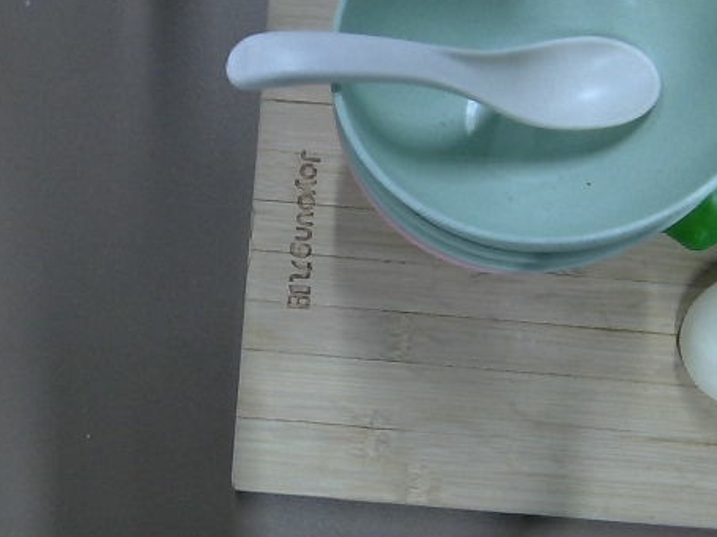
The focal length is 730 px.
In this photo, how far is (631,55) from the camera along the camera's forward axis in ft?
0.87

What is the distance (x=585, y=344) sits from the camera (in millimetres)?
328

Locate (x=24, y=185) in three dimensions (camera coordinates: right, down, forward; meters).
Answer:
(-0.155, -0.039, 0.335)

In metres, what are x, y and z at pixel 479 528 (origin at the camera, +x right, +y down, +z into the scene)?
(0.056, 0.120, 0.332)

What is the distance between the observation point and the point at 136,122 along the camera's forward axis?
336 millimetres

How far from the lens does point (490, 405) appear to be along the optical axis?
1.068ft

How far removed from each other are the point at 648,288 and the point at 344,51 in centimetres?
18.5

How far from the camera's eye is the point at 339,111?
0.758 ft

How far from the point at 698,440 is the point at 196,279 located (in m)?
0.24

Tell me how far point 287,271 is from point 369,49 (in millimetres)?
122

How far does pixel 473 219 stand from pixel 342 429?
12.2 centimetres

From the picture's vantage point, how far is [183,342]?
0.33 metres

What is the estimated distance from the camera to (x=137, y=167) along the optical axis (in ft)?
1.10

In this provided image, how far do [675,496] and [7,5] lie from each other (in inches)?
14.91

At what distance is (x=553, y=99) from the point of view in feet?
0.86

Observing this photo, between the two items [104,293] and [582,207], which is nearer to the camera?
[582,207]

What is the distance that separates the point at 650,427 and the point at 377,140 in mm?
187

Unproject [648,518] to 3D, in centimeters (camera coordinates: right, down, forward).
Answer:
(13.0, 11.2, 32.7)

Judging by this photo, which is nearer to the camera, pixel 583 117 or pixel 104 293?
pixel 583 117

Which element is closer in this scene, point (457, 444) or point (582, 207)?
point (582, 207)

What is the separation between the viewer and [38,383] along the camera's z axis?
33.1 centimetres
